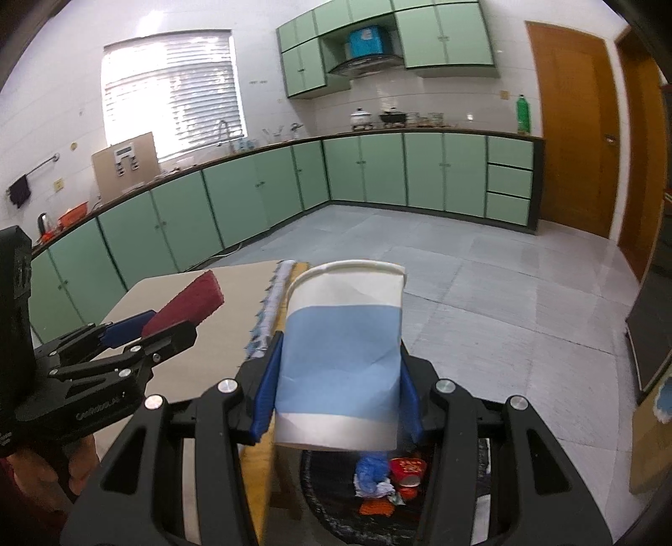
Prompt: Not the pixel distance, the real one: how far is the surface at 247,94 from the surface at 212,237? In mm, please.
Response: A straight line from the surface at 247,94 to the surface at 212,237 would be 1653 mm long.

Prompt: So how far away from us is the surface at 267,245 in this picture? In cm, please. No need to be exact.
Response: The camera sees the surface at 267,245 at a depth of 203 cm.

